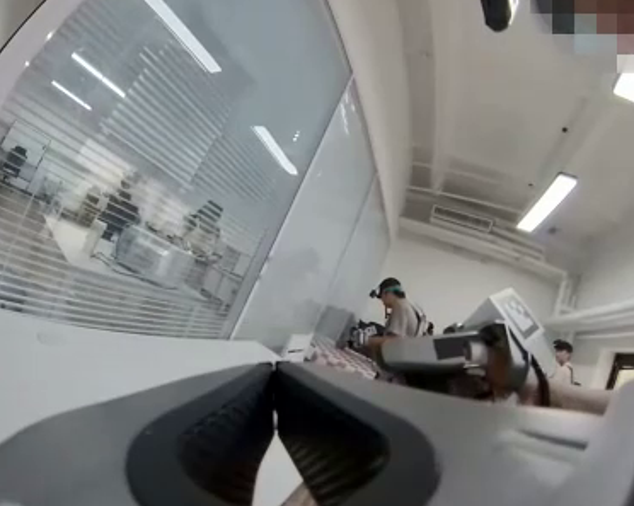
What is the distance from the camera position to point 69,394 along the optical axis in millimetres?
276

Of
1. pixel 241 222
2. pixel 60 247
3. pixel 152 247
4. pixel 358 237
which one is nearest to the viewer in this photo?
pixel 60 247

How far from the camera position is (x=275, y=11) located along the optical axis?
2.340 feet

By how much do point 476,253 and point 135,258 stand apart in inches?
182.17

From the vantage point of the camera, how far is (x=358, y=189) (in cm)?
201.2

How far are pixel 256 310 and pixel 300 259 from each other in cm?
40.7

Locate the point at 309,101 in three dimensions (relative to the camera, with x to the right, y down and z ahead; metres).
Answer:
(-0.015, -0.701, 1.085)

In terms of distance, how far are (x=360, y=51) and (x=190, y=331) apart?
1.749 m

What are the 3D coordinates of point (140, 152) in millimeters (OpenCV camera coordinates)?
(-445, -262, 531)

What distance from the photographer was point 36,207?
0.343 metres

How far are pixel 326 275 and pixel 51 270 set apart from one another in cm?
167.5

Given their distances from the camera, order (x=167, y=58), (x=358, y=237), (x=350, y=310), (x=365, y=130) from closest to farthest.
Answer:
(x=167, y=58) < (x=365, y=130) < (x=358, y=237) < (x=350, y=310)

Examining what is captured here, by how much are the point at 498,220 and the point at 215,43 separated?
4.245m

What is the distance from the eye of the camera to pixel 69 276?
1.468ft

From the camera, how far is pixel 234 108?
2.437ft

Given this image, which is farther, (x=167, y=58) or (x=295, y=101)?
(x=295, y=101)

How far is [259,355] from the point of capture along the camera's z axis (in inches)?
42.53

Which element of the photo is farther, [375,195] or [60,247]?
[375,195]

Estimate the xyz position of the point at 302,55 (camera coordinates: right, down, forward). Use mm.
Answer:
(-30, -844, 932)

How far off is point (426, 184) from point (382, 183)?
1.860 metres

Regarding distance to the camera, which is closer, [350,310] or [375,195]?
[375,195]

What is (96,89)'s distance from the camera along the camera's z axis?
1.214 ft

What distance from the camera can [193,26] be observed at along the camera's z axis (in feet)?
1.641
